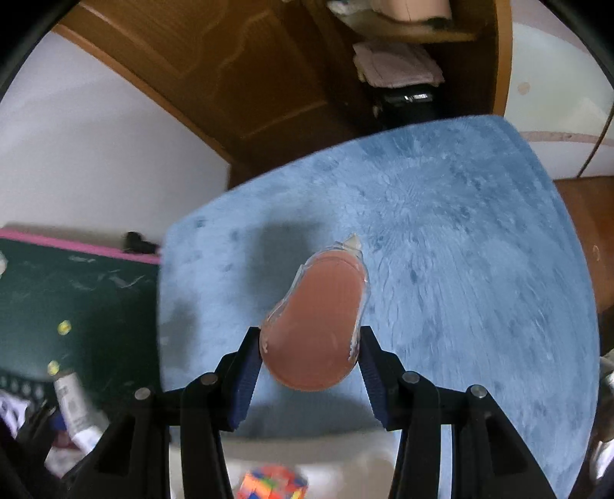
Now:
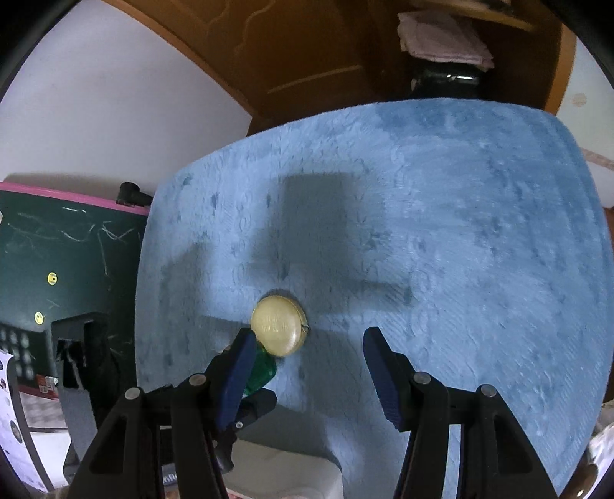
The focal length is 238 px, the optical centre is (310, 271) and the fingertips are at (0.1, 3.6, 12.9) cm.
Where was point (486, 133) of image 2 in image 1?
[445, 146]
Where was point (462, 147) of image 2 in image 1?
[429, 162]
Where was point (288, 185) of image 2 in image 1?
[302, 215]
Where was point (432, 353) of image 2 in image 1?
[442, 313]
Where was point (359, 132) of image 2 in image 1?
[350, 164]
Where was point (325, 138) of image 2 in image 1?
[323, 173]
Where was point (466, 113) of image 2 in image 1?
[428, 134]
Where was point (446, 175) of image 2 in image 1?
[421, 185]
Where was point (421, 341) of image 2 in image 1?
[431, 306]
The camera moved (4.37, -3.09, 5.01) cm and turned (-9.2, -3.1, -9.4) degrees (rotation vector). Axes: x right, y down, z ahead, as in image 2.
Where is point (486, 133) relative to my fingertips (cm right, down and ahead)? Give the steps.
In image 1: (445, 146)
Lens distortion: too large to triangulate
Depth ≈ 15.1 cm
Right of the camera ≈ 16.8 cm
Down from the camera ≈ -13.3 cm
From the fingertips = (right, down, depth) - fingertips = (16.8, -13.3, 15.1) - (0.1, 3.6, 12.9) = (16.7, -16.9, 2.2) cm
Is that point where the fingertips would close? no
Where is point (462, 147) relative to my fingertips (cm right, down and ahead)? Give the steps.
In image 1: (429, 162)
Lens distortion: too large to triangulate
Depth ≈ 16.1 cm
Right of the camera ≈ 13.8 cm
Down from the camera ≈ -11.2 cm
From the fingertips = (right, down, depth) - fingertips = (13.8, -11.2, 16.1) - (0.1, 3.6, 12.9) = (13.7, -14.8, 3.2) cm
Is that point where the fingertips would close? no
